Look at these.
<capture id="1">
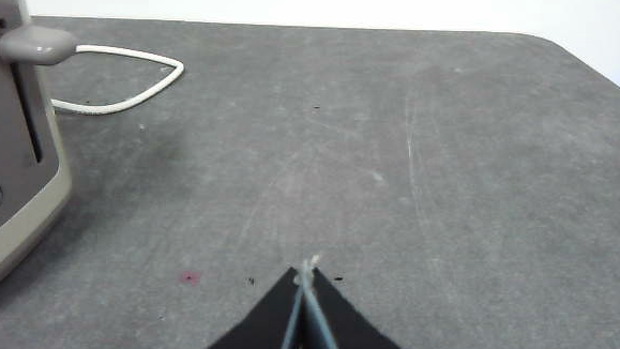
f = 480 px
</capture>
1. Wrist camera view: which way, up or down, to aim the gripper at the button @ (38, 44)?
up
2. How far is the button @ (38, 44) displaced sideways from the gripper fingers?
13.1 centimeters left
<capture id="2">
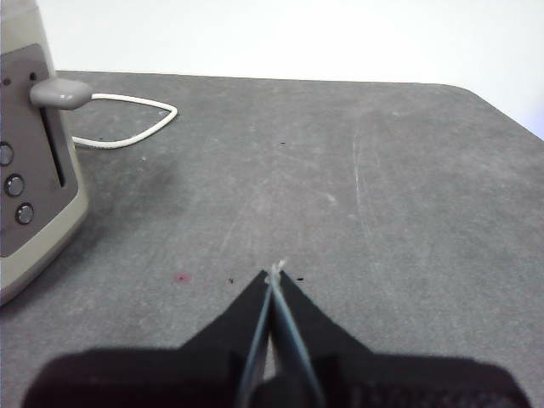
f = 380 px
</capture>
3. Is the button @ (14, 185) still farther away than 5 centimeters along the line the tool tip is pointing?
yes
